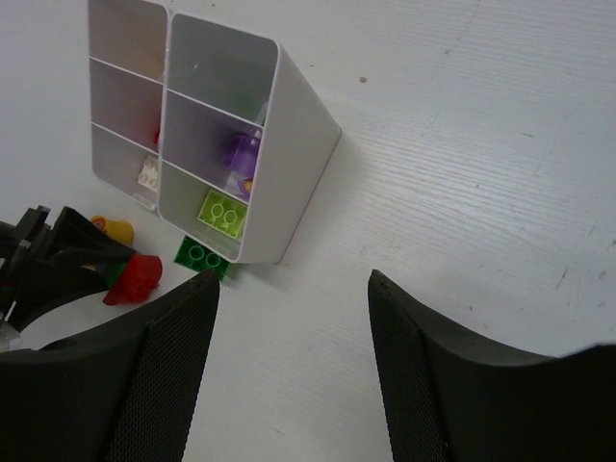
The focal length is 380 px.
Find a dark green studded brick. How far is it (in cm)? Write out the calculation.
Location: (202, 258)
Opposite edges: (179, 248), (226, 272)
Apparent span = sqrt((226 - 179)**2 + (272 - 248)**2) = 53 px
Physical span ~ 4.8 cm
Depth = focal length * physical span / apparent span = 380 * 4.8 / 53 = 34.4 cm
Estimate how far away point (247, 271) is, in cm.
36.6
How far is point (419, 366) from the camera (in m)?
0.081
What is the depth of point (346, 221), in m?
0.334
